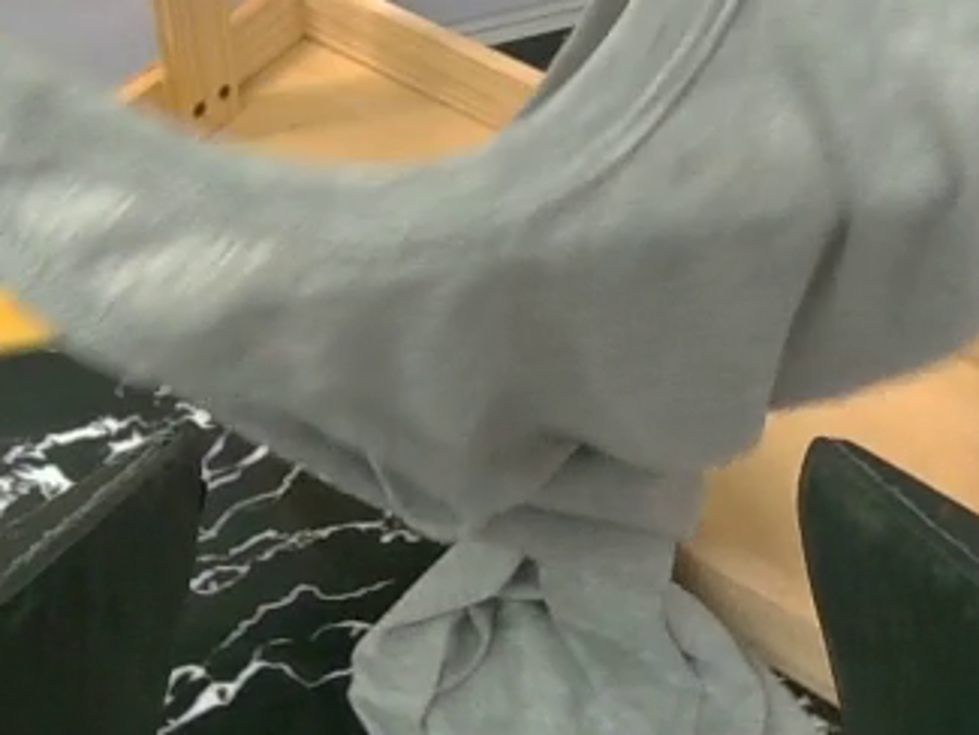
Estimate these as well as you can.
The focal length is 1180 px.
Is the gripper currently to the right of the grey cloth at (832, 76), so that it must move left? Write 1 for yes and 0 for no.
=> 0
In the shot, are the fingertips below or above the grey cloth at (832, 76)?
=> below
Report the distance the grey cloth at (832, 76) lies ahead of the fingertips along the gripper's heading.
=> 64 millimeters
